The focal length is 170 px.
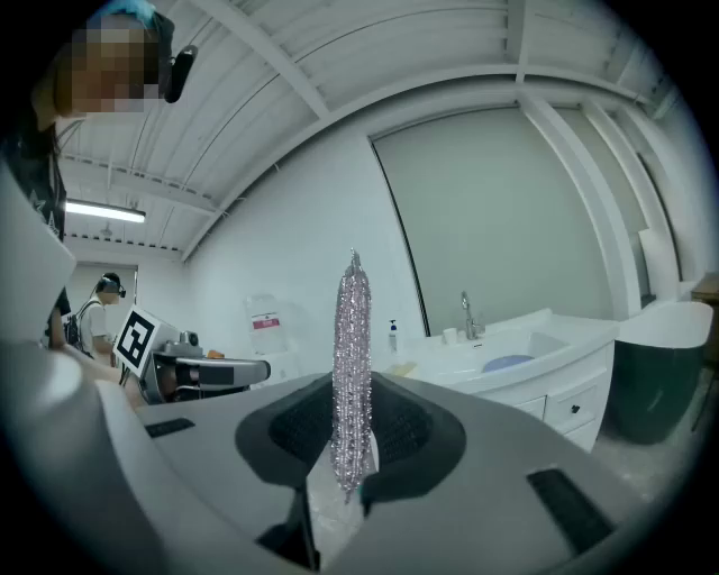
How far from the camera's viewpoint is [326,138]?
1274mm

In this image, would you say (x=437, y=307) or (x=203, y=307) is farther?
(x=203, y=307)

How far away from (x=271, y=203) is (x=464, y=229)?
1719 millimetres

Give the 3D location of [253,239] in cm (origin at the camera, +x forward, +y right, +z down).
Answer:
(158.6, -106.6, -50.8)

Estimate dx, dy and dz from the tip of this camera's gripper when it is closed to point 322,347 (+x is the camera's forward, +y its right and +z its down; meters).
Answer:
(1.079, -0.227, 0.382)

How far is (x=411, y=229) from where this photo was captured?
1.118 meters

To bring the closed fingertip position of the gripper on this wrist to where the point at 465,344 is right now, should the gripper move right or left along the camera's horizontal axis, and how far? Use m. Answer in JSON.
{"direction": "right", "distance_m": 0.558}

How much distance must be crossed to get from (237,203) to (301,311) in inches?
70.55

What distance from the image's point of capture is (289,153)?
146.8 centimetres

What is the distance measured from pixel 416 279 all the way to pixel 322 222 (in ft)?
2.613

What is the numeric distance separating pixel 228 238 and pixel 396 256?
6.885ft

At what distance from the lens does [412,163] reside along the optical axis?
1.126 metres

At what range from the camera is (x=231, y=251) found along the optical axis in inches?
69.85

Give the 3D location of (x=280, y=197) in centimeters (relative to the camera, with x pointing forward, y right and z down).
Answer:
(145.6, -72.8, -88.8)

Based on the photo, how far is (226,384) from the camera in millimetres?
136

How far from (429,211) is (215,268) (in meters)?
2.648

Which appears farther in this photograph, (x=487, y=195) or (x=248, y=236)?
(x=248, y=236)

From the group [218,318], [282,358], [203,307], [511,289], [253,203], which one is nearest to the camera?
[511,289]

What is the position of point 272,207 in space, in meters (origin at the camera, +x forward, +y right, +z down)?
(1.494, -0.821, -0.806)

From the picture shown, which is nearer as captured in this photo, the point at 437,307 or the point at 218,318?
the point at 437,307

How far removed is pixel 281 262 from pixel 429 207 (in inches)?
49.36

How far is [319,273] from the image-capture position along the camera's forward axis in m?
1.217

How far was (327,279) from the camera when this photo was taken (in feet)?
3.898

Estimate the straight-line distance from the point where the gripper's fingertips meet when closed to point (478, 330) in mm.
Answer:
872

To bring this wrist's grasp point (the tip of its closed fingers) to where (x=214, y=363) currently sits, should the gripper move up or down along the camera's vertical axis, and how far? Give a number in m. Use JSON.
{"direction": "down", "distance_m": 0.026}

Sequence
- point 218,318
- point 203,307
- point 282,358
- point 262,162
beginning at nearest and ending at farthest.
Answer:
point 282,358 < point 262,162 < point 218,318 < point 203,307

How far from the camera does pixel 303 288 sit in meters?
1.272
